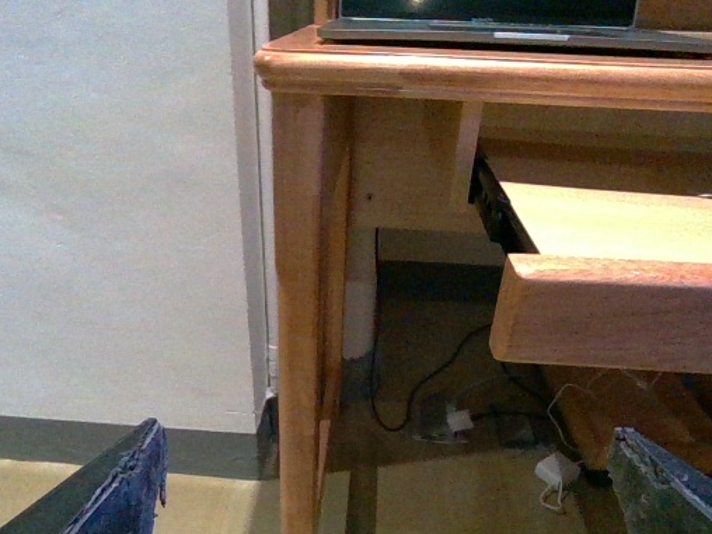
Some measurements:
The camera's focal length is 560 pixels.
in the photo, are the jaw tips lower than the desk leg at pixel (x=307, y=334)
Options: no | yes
yes
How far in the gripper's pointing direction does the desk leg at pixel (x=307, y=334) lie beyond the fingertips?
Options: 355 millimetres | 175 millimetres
355 millimetres
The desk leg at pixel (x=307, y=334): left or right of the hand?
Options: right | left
left
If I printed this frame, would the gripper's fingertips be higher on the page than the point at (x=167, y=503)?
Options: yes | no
yes
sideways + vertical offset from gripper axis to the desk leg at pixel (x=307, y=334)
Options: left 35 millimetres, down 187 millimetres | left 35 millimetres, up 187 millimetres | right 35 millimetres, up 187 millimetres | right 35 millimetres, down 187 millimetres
left 35 millimetres, down 187 millimetres
